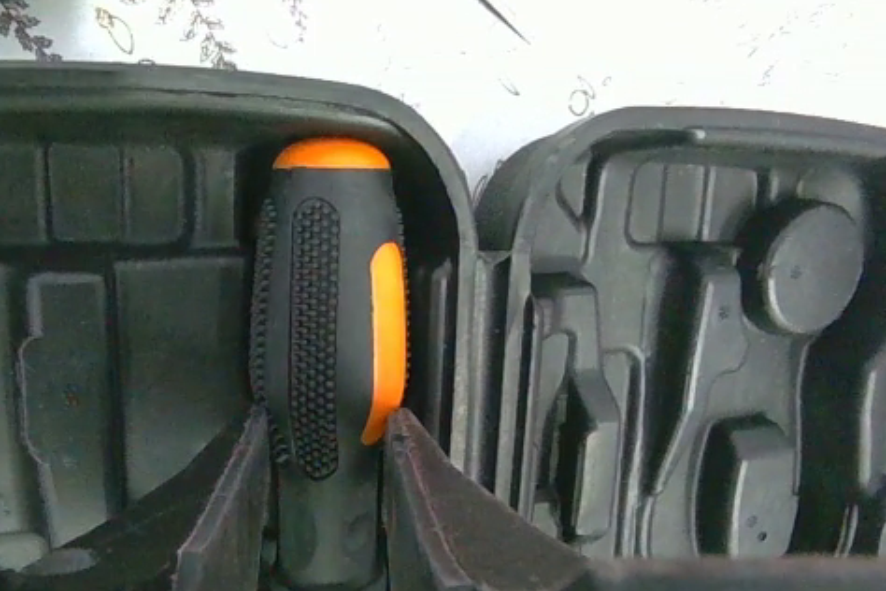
In the approach direction, what's the distance between the fingertips and the black-and-orange handle at (329, 288) (millimetres)? Reply in plain English.
In the pointing direction, the distance still to close between the jaws and the black-and-orange handle at (329, 288) is 11 millimetres.
Give me the side offset to the black-and-orange handle at (329, 288), measured from the fingertips. (Unit: millimetres) Reply in plain English.
The off-center distance of the black-and-orange handle at (329, 288) from the gripper centerline is 2 millimetres to the right.
